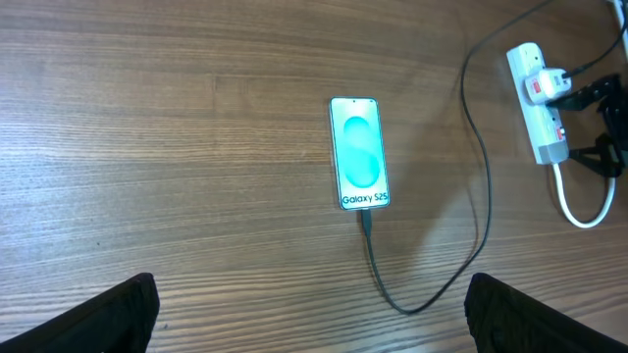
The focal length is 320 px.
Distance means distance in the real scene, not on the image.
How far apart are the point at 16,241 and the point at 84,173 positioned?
8.1cm

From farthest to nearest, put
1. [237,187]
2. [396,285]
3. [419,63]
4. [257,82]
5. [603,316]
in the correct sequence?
[603,316] > [419,63] > [396,285] > [257,82] > [237,187]

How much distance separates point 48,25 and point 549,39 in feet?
2.540

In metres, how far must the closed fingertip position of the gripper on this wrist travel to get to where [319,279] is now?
0.300

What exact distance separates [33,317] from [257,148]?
26.3 centimetres

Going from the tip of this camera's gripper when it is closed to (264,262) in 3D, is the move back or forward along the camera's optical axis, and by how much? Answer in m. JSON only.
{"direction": "forward", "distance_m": 0.266}

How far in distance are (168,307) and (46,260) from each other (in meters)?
0.118

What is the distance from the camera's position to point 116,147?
1.067 feet

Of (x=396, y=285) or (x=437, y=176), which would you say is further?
(x=437, y=176)

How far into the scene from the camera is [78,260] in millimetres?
302

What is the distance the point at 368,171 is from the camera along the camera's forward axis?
1.358ft

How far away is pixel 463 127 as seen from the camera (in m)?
0.492

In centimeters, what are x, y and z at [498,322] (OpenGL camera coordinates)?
(4.7, -3.7, -8.0)

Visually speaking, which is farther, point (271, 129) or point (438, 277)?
point (438, 277)

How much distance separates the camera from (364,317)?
0.395m

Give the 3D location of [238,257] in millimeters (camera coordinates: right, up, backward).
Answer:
(-84, -89, -353)

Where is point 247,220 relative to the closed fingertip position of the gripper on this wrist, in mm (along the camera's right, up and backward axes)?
(-75, -15, -266)

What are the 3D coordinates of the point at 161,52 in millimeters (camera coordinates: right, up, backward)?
(-171, 140, -353)

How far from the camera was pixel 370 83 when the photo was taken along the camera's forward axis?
444 mm

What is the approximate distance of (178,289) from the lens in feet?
1.075

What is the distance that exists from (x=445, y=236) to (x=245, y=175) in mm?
294

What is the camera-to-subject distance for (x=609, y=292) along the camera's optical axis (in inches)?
22.05

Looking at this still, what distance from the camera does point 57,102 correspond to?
313 millimetres

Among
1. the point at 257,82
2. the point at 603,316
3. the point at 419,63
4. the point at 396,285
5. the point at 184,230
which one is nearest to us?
the point at 184,230

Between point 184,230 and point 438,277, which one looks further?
point 438,277

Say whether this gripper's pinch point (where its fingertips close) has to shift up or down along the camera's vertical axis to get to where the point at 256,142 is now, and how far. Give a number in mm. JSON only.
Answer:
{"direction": "up", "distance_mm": 75}

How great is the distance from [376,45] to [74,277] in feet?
1.491
